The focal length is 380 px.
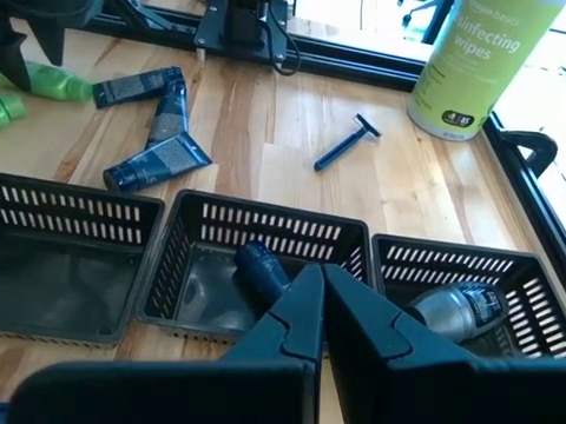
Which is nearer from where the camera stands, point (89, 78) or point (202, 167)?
point (202, 167)

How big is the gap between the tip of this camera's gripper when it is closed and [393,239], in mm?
210

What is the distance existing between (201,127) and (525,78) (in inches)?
123.26

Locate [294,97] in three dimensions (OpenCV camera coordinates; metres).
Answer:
(0.015, -0.151, 0.504)

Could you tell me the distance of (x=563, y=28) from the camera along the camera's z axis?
131.40 inches

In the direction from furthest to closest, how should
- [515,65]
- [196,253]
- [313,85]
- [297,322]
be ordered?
[313,85] > [515,65] > [196,253] > [297,322]

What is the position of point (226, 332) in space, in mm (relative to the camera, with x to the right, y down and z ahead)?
(-34, 74, 235)

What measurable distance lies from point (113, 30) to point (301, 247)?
41.1 cm

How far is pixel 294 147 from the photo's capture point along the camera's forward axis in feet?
1.440

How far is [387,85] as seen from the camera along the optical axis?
0.564 m

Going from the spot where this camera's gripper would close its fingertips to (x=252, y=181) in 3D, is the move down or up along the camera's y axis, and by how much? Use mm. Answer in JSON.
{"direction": "up", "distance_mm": 49}

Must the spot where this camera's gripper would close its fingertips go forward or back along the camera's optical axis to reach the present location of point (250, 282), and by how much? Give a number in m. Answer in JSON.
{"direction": "forward", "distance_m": 0.190}

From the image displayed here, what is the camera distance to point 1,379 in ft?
0.790

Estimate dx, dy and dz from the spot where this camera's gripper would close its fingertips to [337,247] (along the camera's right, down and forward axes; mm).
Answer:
(34, 12, 216)

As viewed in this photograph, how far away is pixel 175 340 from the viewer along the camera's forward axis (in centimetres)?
27.6

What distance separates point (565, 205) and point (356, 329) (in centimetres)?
228.3

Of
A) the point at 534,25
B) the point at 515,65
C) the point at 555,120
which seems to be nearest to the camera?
the point at 534,25

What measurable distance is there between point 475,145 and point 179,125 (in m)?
0.385

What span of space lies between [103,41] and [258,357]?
561 millimetres

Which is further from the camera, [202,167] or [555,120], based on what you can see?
[555,120]

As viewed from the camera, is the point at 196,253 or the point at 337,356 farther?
the point at 196,253

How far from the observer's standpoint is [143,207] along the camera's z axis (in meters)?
0.290

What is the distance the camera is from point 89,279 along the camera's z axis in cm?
29.2

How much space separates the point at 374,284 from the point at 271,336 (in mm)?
220

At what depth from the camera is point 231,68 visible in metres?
0.520

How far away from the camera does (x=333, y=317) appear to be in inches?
3.42

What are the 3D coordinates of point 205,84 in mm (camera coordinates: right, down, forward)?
(-98, -162, 487)
